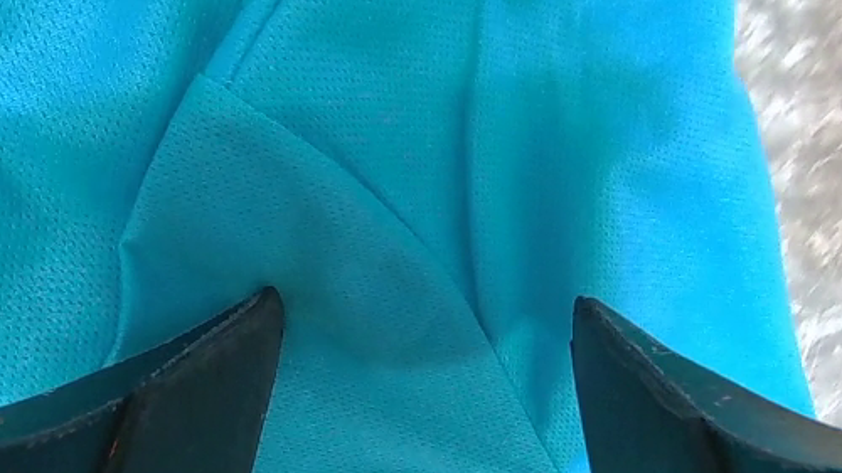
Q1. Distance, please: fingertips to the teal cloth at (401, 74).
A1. Distance is 52 millimetres.

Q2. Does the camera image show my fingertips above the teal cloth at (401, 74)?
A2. No.

